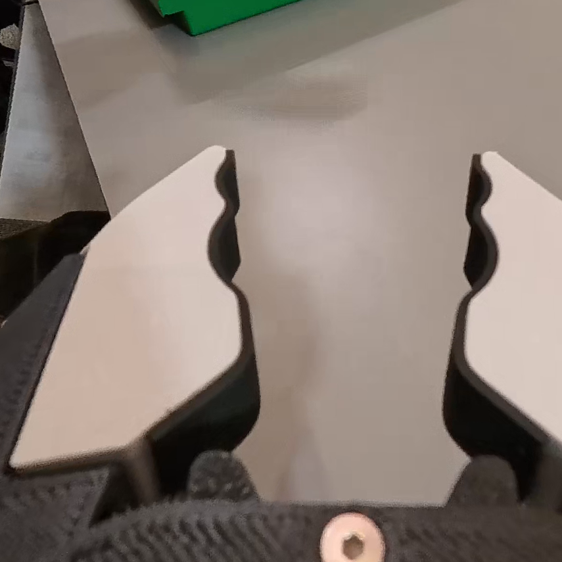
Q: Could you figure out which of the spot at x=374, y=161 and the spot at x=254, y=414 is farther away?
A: The spot at x=374, y=161.
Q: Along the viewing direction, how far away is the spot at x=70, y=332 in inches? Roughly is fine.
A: 3in.
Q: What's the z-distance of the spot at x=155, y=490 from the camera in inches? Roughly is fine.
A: 3in.
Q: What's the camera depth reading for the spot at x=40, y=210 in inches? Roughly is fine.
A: 38in.
